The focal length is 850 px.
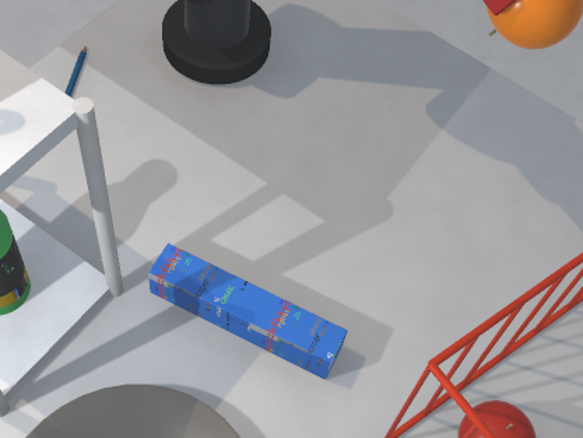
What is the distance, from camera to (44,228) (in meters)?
0.89

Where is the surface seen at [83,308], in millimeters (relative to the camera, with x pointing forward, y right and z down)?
(824, -200, 86)

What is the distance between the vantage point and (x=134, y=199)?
913 millimetres

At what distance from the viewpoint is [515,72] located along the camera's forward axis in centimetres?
233.0

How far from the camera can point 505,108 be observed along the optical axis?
1.03 metres

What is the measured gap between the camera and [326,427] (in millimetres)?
802

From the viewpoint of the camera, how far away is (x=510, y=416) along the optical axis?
2.484 ft

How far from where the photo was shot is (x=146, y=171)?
3.062 feet

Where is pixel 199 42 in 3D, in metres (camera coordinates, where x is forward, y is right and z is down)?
(0.986, -0.107, -0.205)

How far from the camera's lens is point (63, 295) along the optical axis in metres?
0.83
